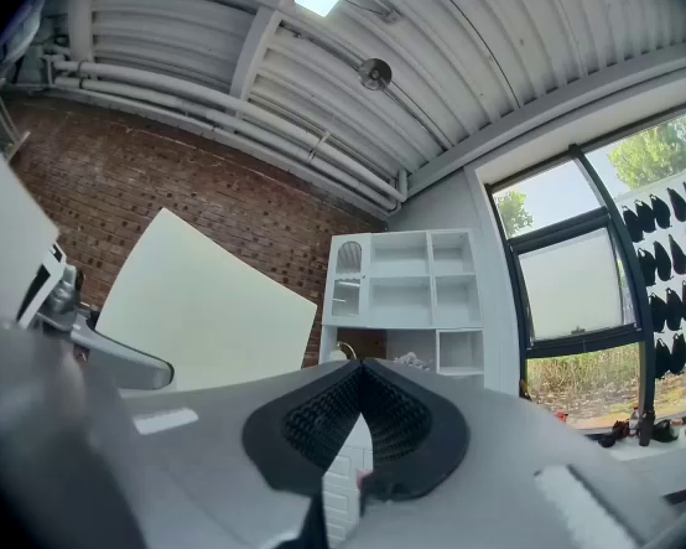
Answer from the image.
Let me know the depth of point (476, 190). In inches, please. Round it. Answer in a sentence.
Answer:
Relative to the camera, point (476, 190) sits at a depth of 49 inches.
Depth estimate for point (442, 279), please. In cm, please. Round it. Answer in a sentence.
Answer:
The distance between the lens and point (442, 279) is 107 centimeters.
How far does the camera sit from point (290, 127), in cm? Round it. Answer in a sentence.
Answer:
From the lens, point (290, 127) is about 109 centimeters away.
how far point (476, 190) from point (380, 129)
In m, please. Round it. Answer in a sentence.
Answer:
The direct distance between point (476, 190) and point (380, 129) works out to 0.99 meters.
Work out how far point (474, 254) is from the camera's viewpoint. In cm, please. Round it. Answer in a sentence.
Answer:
From the lens, point (474, 254) is about 98 centimeters away.
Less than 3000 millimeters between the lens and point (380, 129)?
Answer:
yep
